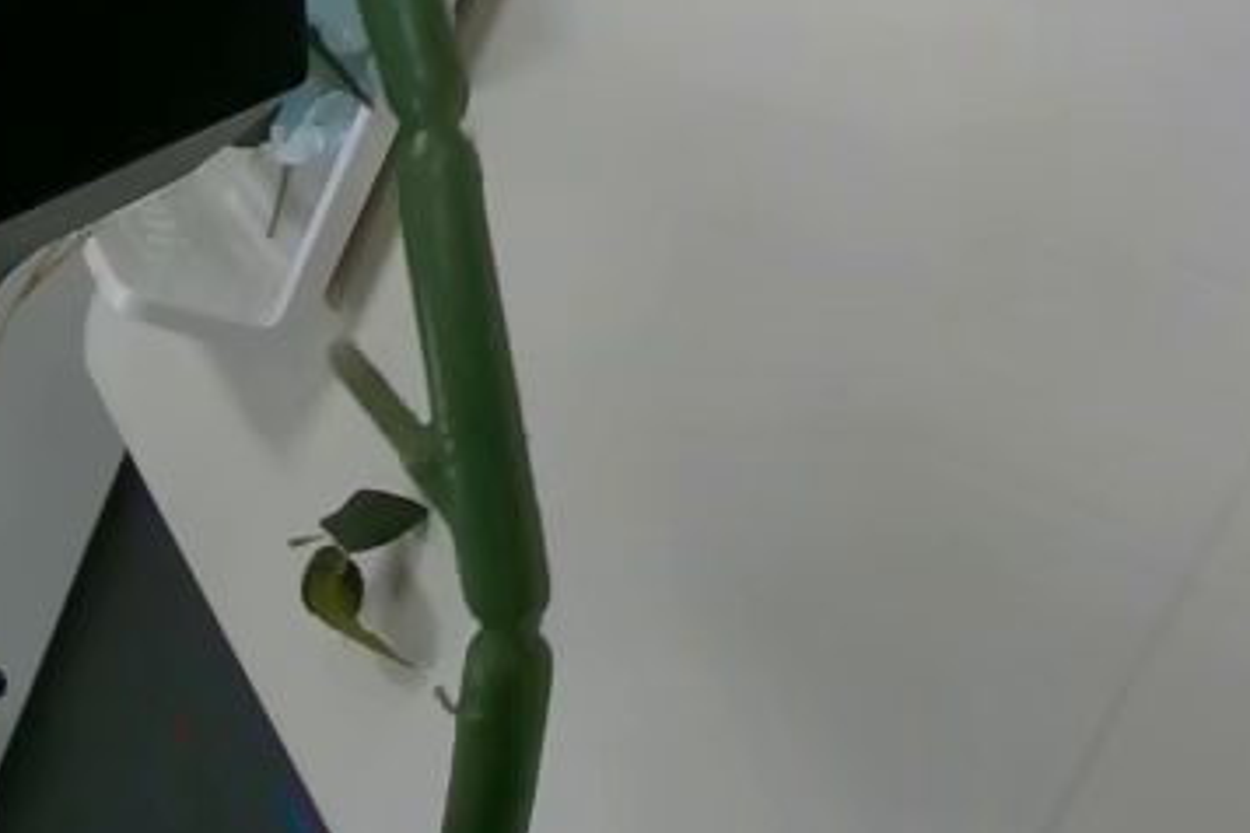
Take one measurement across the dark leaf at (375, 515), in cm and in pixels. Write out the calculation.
Real size ≈ 4.2 cm
Edges: (331, 538), (407, 500)
Size in the image = sqrt((407 - 331)^2 + (538 - 500)^2) = 85 px
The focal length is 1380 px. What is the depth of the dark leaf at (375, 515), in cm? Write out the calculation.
Distance from the camera = focal length * real size / size in the image = 1380 * 4.2 / 85 = 68.2 cm
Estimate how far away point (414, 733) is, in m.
0.658
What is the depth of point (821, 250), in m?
0.535
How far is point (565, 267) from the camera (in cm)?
65.2
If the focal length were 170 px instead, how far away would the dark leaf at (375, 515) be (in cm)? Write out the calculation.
Distance from the camera = focal length * real size / size in the image = 170 * 4.2 / 85 = 8.4 cm
